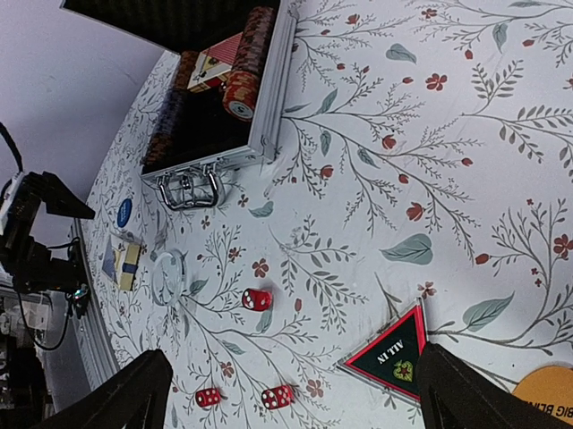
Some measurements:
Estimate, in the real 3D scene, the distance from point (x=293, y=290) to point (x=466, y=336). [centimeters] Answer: I get 12.6 centimeters.
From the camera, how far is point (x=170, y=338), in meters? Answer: 0.296 meters from the camera.
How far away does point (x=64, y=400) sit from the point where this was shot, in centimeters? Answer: About 49.9 centimeters from the camera.
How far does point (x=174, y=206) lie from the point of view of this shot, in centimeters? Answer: The depth is 33.6 centimeters.
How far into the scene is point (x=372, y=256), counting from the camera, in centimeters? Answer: It's roughly 19.2 centimeters from the lens.
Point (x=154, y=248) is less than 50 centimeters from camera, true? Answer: Yes
